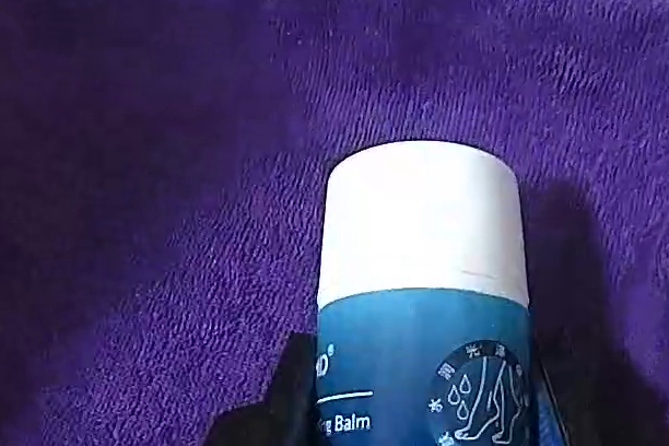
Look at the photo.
In reality, the white cap at [411, 213] is 0.03 m wide.
A straight line from the purple towel at [90, 262] to the white cap at [411, 213] would be 0.08 m long.
The camera is separated from the white cap at [411, 213] by 0.10 m.
